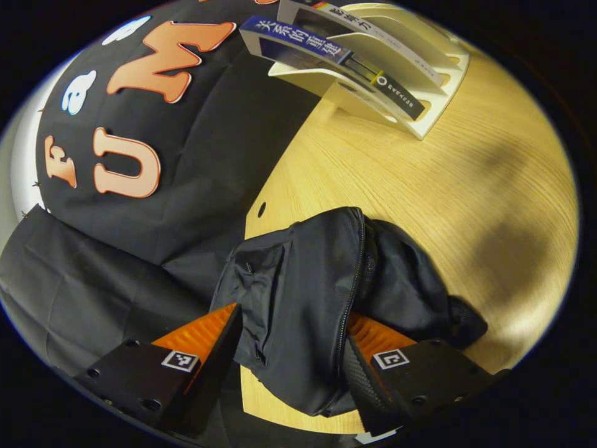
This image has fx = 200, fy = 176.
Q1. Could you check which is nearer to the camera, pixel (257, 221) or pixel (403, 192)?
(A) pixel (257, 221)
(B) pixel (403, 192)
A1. (B)

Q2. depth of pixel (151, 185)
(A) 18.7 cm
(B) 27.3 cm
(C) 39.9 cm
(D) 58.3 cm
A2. (D)

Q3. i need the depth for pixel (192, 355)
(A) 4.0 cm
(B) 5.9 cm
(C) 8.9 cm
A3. (B)

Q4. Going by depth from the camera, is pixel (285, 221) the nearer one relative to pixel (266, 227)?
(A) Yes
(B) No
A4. (A)

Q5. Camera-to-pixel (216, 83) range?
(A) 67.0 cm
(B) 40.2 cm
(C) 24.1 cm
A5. (B)

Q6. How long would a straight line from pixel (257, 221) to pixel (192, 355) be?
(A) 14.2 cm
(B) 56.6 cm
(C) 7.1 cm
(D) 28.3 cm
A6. (B)

